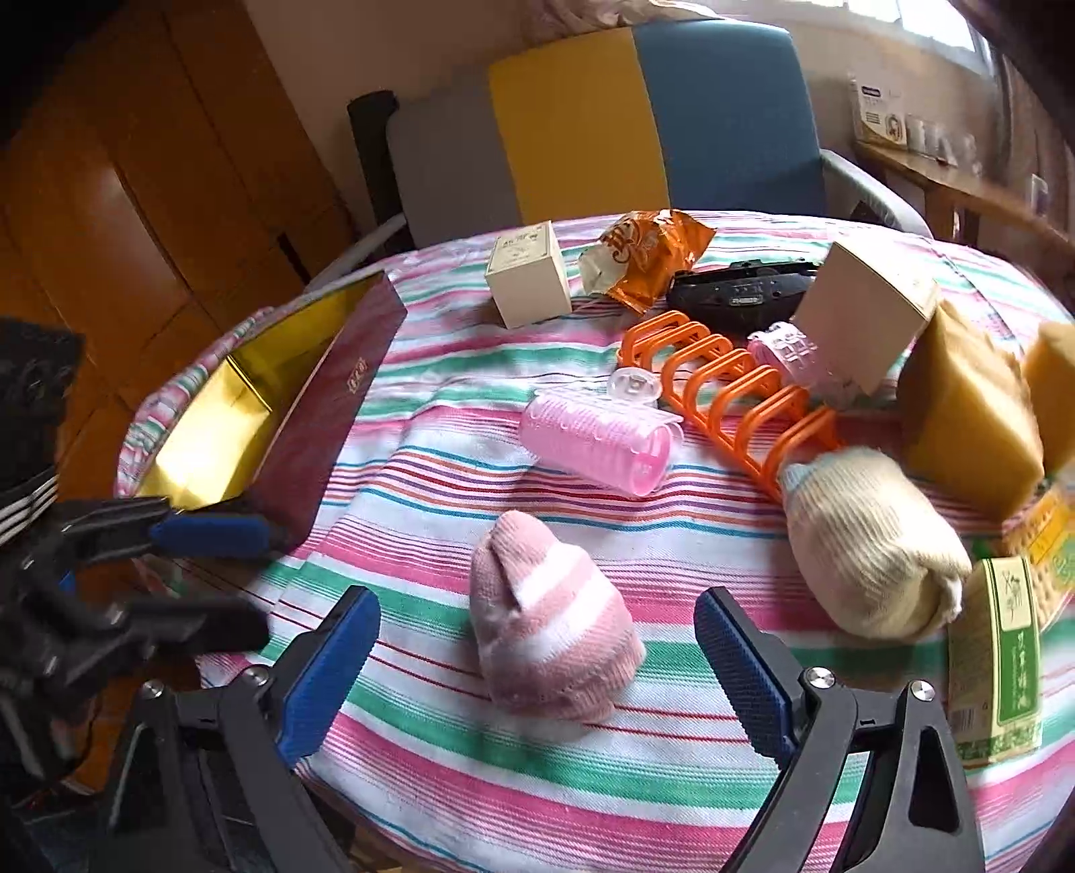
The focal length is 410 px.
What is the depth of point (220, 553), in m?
0.140
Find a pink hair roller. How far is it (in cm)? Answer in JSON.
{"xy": [596, 443], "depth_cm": 16.2}
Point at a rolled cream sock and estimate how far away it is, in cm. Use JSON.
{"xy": [867, 544], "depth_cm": 9.3}
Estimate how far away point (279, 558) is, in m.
0.216
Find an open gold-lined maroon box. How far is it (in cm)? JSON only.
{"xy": [269, 416], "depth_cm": 45.4}
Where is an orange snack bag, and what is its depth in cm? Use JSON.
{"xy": [637, 254], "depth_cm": 26.0}
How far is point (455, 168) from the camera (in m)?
0.868
